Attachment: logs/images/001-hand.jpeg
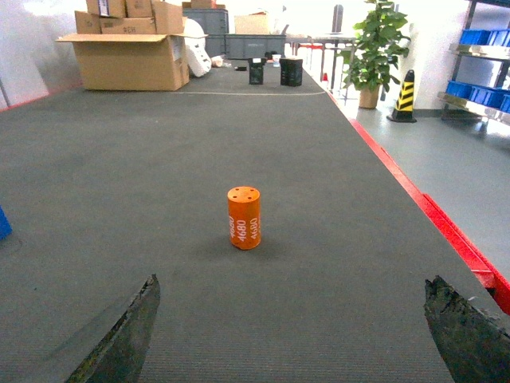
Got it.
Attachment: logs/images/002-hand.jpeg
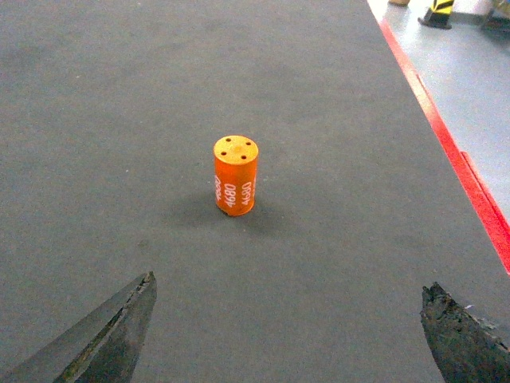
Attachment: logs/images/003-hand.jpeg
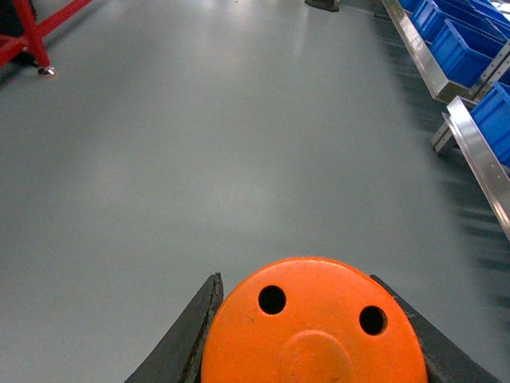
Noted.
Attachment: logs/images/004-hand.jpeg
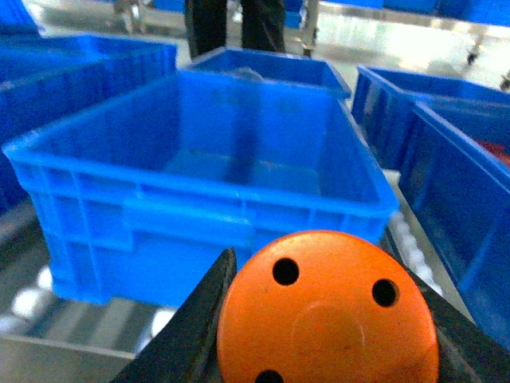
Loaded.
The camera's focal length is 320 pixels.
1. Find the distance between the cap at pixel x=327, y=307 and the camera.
64 millimeters
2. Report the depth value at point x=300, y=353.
63 millimeters
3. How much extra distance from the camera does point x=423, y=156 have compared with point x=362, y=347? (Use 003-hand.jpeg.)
1744 millimeters
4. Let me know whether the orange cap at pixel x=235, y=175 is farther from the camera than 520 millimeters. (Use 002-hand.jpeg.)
no
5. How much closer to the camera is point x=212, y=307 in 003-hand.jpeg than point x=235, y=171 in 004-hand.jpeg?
572 millimeters
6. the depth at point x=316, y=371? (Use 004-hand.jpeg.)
63 millimeters
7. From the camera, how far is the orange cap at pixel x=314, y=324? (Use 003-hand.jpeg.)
64 millimeters
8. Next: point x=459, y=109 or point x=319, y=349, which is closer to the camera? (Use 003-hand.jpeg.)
point x=319, y=349
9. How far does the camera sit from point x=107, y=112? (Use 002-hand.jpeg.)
489 millimeters
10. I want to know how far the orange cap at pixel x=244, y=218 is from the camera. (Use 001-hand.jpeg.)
425 millimeters
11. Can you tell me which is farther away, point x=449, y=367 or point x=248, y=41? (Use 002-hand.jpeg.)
point x=248, y=41
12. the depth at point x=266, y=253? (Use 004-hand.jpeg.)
71 millimeters
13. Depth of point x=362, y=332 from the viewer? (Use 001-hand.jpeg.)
332 millimeters
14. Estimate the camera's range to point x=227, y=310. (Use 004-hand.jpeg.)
65 millimeters
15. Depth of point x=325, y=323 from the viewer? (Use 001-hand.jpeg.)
341 millimeters
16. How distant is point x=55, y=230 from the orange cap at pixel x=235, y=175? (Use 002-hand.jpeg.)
198 millimeters
